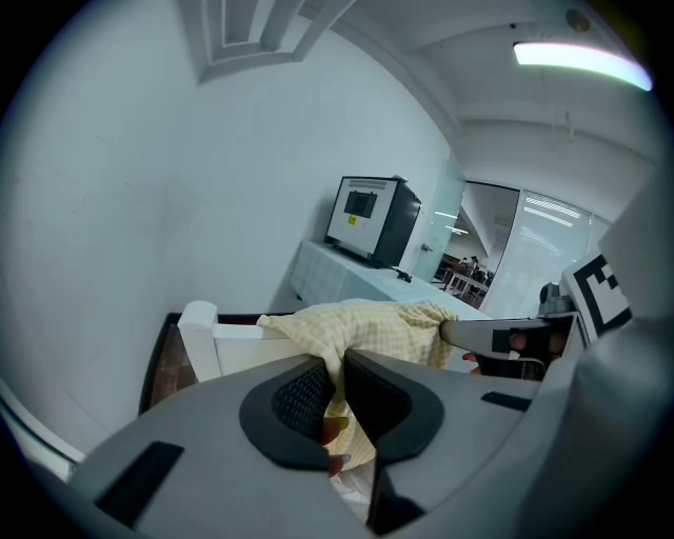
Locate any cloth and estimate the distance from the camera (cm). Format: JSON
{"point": [363, 330], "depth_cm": 11.7}
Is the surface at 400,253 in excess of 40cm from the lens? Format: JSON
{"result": true}
